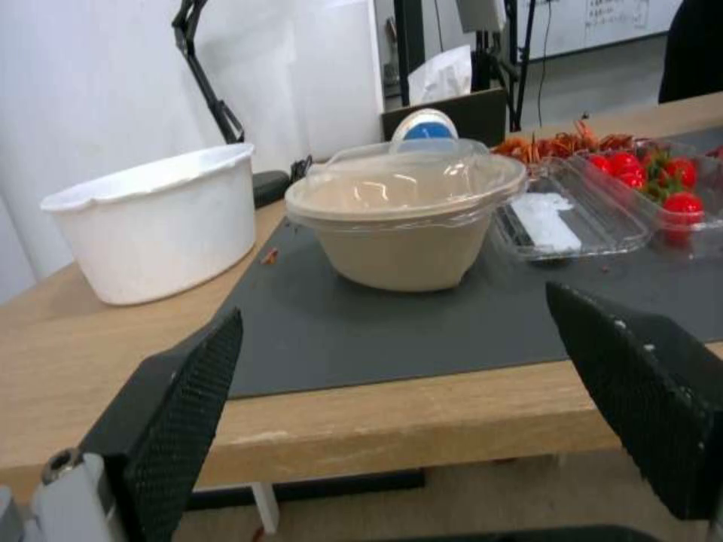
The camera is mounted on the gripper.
does point column 403, row 226 sit further than 50 cm away from the lens
Return a boolean.

false

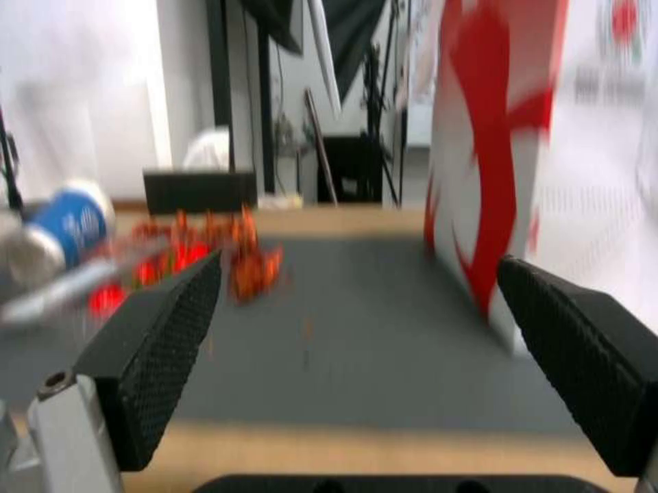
does point column 530, row 387 sit further than 10 cm away from the lens
Return a boolean.

true

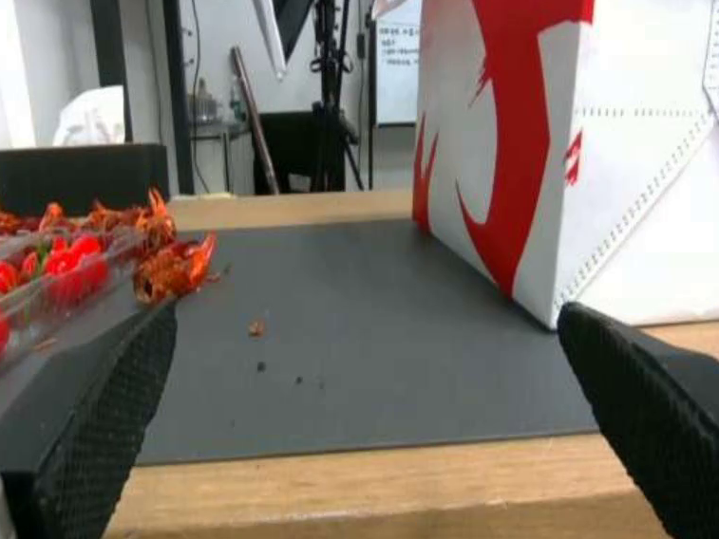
does point column 27, row 269 sit further than 20 cm away from the lens
Return a boolean.

true

